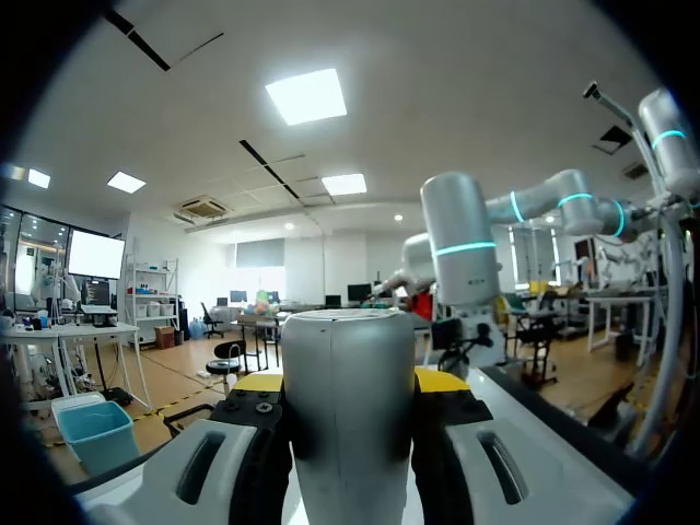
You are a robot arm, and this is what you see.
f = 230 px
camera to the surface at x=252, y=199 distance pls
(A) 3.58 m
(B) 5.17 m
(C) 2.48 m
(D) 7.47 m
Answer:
A
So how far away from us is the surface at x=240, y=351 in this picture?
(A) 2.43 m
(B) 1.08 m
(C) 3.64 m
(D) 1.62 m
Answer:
D
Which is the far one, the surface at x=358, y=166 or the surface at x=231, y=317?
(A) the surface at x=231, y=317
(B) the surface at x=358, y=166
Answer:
A
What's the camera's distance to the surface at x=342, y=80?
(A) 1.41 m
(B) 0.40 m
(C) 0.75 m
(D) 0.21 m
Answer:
A
